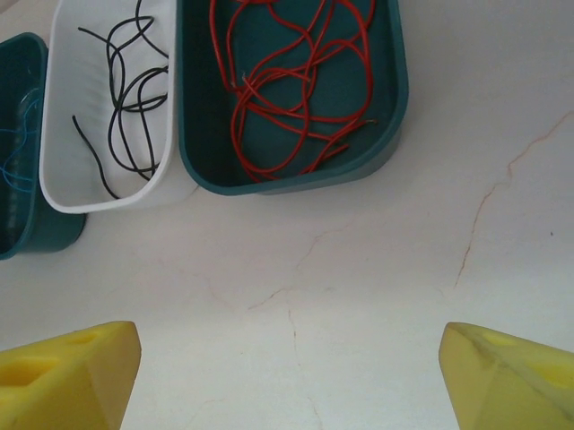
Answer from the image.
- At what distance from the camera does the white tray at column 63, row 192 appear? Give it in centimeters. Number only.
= 34
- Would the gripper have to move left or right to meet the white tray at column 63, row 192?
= left
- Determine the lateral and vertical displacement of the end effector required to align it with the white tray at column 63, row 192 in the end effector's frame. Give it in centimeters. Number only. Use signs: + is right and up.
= (-22, -6)
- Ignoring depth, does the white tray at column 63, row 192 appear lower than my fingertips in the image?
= no
